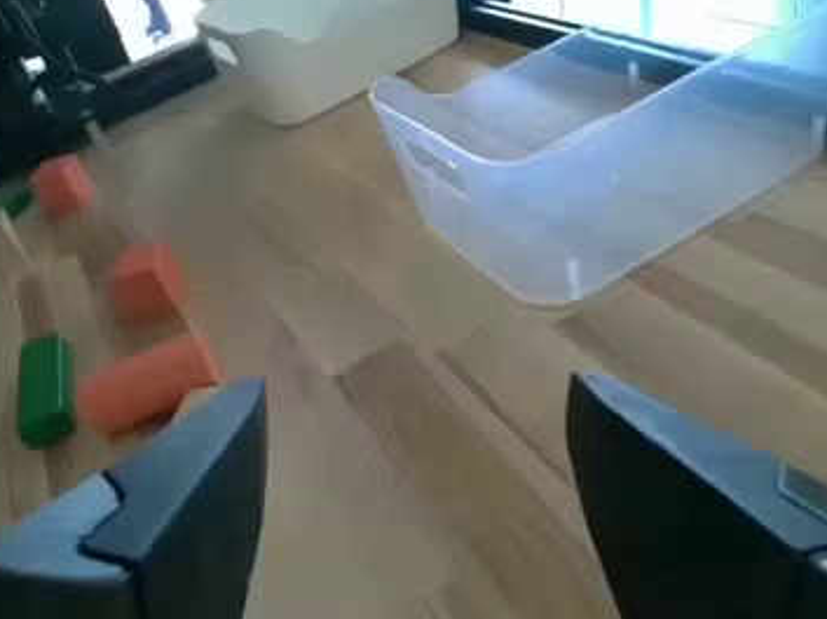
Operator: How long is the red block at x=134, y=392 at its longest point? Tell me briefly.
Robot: Around 68 mm long.
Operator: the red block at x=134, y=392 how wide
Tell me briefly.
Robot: roughly 30 mm
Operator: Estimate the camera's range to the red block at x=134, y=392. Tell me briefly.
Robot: Approximately 357 mm.
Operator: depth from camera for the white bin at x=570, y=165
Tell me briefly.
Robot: The white bin at x=570, y=165 sits about 300 mm away.
